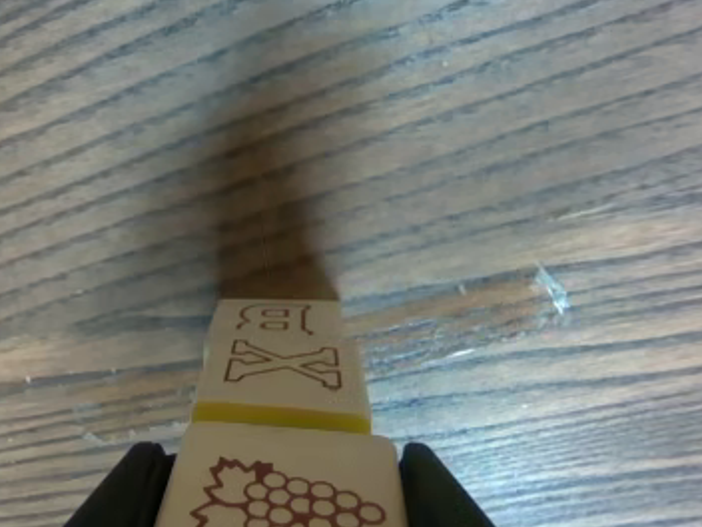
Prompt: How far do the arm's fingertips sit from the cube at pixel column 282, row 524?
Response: Something like 1.8 cm.

